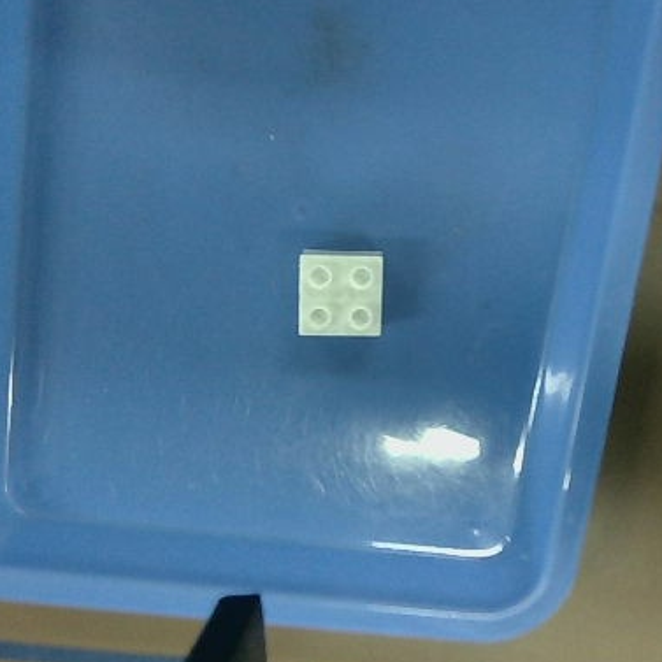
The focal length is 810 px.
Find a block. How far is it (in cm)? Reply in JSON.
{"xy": [338, 281], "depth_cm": 31.9}
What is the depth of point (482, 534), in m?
0.36
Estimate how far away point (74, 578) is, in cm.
32.5
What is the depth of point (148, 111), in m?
0.32
